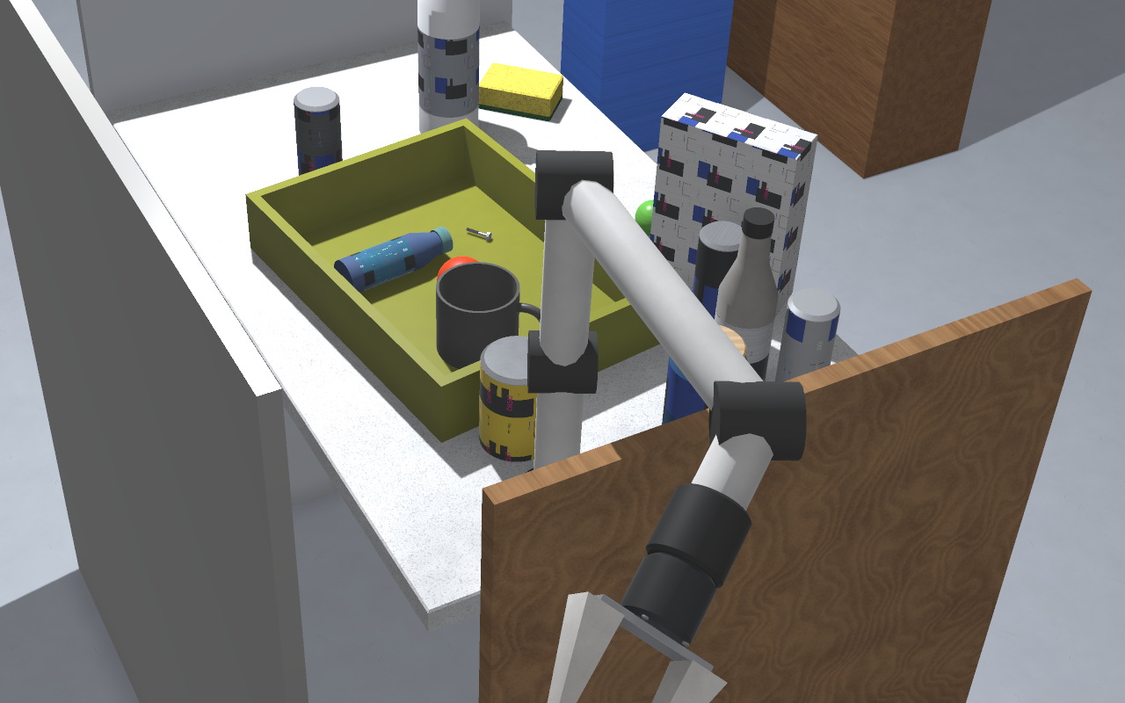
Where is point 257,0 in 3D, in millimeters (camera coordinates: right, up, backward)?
(-394, 454, -2159)

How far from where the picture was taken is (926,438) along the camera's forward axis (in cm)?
149.7

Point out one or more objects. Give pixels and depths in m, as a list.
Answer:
- box [728, 181]: 1.790 m

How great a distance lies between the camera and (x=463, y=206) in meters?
2.008

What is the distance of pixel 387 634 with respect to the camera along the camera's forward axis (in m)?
2.530

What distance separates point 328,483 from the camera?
2.745 metres

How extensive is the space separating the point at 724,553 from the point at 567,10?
2.485 meters

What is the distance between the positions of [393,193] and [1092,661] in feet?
4.350

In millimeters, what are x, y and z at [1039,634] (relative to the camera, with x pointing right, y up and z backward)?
(738, -438, -2585)

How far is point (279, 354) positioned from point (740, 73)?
2.283 meters

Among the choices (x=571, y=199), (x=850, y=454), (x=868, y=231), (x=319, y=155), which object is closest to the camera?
(x=571, y=199)

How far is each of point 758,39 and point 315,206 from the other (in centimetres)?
202.2

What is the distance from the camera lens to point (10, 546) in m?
2.638

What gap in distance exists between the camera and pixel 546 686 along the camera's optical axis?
1425 mm

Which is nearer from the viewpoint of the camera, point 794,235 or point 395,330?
point 395,330

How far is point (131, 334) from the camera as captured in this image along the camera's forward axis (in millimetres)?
1629

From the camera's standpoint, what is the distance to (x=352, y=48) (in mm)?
2275

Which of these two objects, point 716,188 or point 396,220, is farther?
point 396,220
